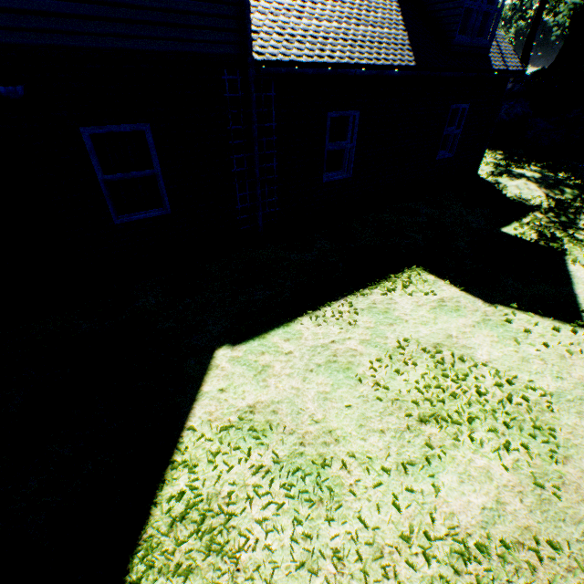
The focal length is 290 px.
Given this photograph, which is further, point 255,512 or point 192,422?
point 192,422

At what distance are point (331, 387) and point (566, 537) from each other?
2.51 m

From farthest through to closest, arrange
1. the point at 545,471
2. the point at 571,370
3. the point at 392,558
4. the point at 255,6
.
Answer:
the point at 255,6 → the point at 571,370 → the point at 545,471 → the point at 392,558

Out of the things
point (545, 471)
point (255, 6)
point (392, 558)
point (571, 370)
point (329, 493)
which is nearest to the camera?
point (392, 558)

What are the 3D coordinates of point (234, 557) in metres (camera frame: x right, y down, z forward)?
(-0.50, 2.27, 2.50)

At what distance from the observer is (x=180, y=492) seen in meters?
2.85

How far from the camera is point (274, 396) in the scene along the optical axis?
12.4ft

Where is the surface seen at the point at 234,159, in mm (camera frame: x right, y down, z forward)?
(-1194, -2780, 6113)

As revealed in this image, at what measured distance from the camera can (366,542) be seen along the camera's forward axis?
2580mm

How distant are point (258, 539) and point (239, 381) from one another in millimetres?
1715

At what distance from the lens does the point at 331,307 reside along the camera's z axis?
206 inches

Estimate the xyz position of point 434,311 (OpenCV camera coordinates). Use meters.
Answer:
(2.55, 0.35, 5.21)

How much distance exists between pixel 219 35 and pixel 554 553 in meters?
7.90

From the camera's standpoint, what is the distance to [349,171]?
26.7 feet

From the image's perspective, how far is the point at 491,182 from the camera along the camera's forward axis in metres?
10.9

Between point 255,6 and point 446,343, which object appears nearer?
point 446,343

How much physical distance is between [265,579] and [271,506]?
51cm

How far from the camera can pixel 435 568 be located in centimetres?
248

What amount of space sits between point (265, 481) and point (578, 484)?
321cm

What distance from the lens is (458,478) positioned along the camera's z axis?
3031 millimetres

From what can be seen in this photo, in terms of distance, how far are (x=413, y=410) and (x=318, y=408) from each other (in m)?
1.19

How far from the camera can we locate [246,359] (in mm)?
4238

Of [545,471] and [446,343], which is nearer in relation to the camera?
[545,471]
